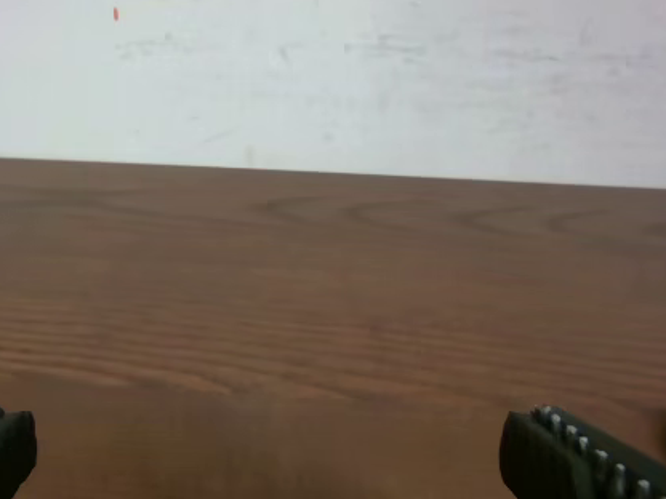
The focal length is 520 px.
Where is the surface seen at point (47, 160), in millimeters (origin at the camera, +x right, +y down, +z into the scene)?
(-344, -107, 587)

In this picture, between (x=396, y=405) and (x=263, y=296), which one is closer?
(x=396, y=405)

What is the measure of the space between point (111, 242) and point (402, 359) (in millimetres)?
272

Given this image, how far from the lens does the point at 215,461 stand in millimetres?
269

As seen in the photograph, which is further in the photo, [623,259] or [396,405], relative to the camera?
[623,259]

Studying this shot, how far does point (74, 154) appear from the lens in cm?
59.2

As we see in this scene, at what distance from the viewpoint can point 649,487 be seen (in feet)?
0.233

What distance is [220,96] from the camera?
0.569 meters

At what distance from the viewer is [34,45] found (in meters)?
0.527

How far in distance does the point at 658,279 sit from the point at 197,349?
15.46 inches

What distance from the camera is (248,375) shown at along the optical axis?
325 mm

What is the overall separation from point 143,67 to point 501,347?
45.3cm

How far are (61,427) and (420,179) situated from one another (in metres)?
0.463

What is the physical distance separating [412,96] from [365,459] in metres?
0.417

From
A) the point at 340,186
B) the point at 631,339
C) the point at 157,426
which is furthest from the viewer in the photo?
the point at 340,186

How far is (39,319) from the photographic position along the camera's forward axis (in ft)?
1.140

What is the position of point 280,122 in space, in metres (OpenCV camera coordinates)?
(-0.061, -0.144, 0.589)

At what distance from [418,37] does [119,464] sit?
1.593ft

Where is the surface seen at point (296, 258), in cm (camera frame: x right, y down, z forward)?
(-3.3, 0.8, 45.0)

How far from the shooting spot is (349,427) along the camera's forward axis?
0.983 ft

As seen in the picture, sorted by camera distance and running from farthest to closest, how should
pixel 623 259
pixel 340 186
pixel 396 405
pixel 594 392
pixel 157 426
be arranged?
pixel 340 186
pixel 623 259
pixel 594 392
pixel 396 405
pixel 157 426

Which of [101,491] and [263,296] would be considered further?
[263,296]

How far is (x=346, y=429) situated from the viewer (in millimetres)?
298
